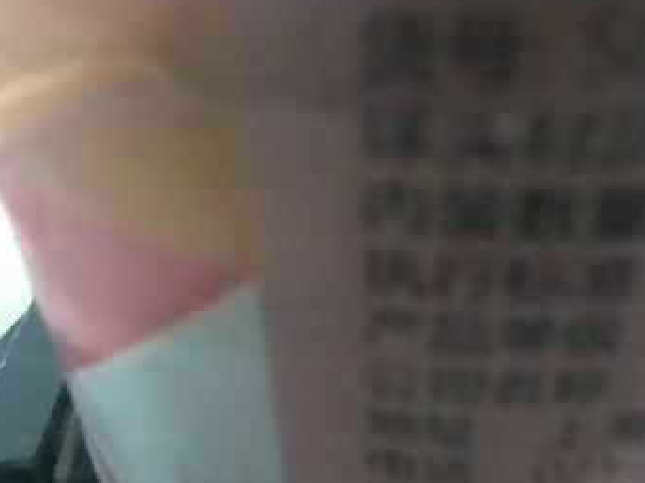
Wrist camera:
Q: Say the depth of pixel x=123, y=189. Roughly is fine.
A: 5 cm
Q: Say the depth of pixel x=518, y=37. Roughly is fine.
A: 4 cm
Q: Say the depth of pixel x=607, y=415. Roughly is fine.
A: 6 cm
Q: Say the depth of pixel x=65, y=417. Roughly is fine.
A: 7 cm
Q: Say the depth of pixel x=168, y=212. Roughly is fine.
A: 5 cm
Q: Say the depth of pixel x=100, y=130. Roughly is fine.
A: 5 cm
